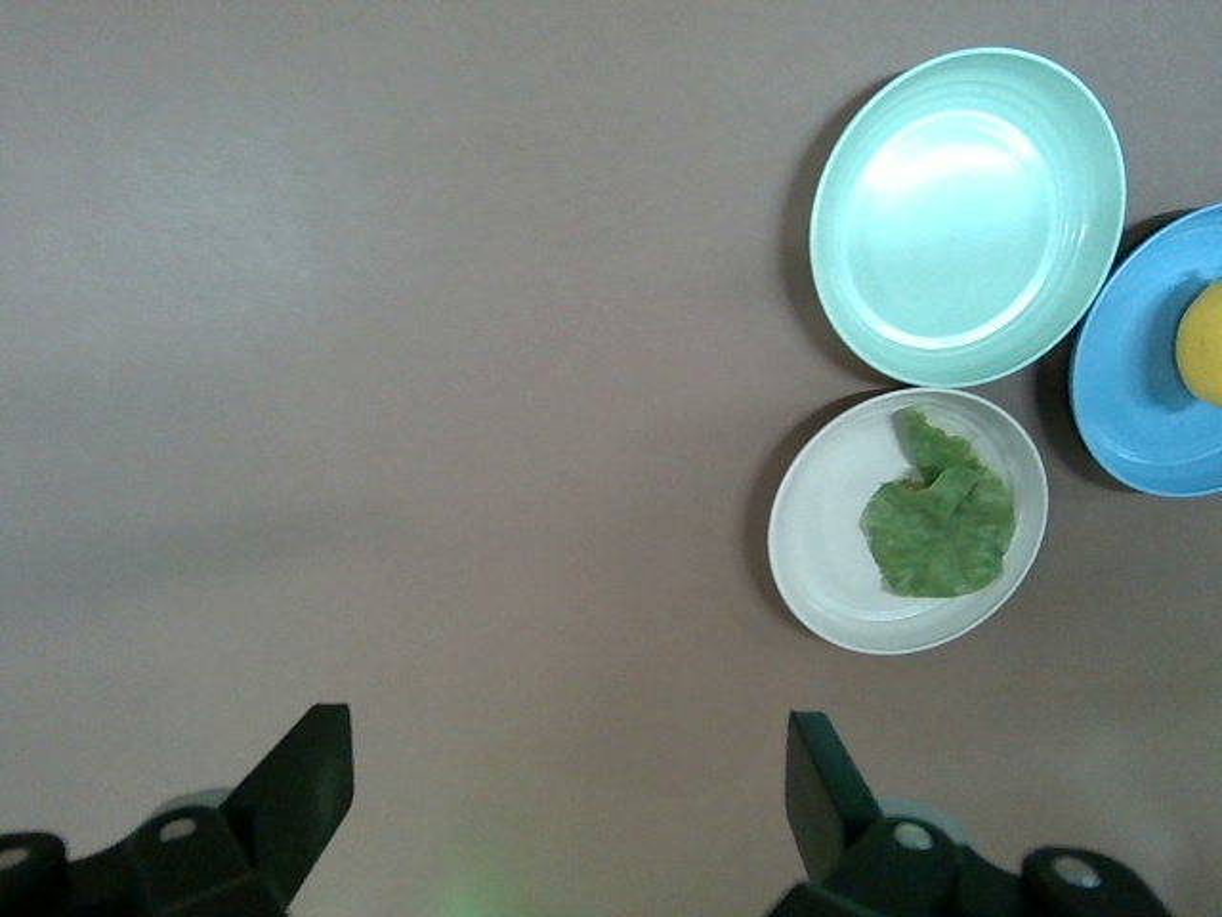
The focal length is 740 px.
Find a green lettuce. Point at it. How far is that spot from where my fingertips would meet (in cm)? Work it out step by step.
Where the fingertips would meet: pixel (570, 746), depth ≈ 16.4 cm
Green lettuce: pixel (940, 530), depth ≈ 52.4 cm
Forward = object depth − fingertip depth = 52.4 − 16.4 = 36.0 cm
Right of the fingertips ≈ 24.0 cm
Down from the fingertips ≈ -1.7 cm
Distance = √(forward² + right² + down²) = √(36.0² + 24.0² + (-1.7)²) = 43.3 cm
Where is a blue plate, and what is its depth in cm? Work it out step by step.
Location: (1156, 438)
Opposite edges: (1145, 241), (1145, 491)
Size in pixels = 491 − 241 = 250 px
True size ≈ 17.2 cm
Depth = focal length × true size ÷ size in pixels = 740 × 17.2 ÷ 250 = 50.9 cm
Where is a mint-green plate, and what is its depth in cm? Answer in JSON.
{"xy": [969, 214], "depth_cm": 46.6}
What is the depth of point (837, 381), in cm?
49.9
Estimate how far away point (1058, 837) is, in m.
0.635
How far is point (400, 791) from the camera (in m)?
0.574
